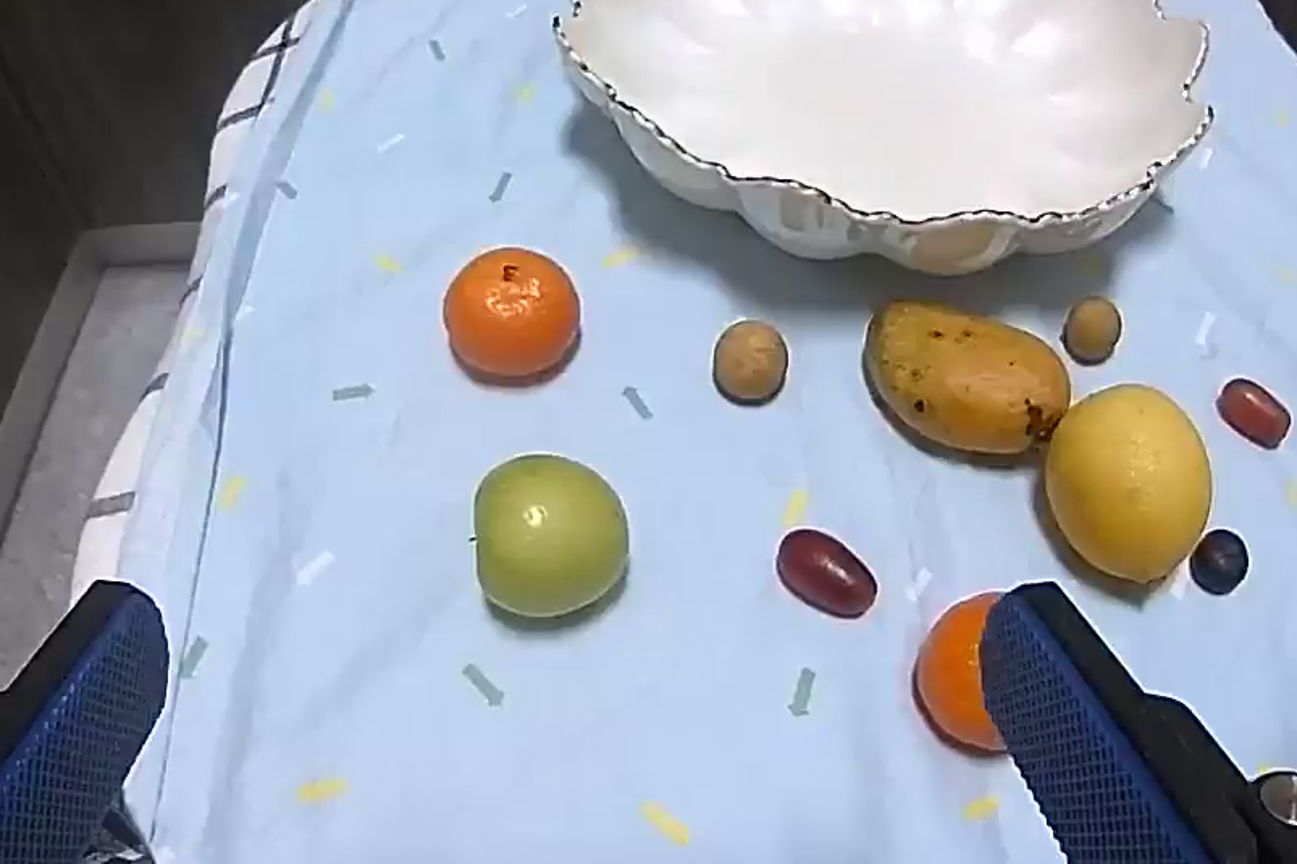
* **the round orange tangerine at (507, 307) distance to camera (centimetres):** 33.2
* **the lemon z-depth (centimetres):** 25.7
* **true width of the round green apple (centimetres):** 4.3
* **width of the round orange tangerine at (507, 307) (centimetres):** 4.6
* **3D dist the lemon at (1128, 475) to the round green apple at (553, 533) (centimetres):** 17.0
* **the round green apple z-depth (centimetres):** 26.9
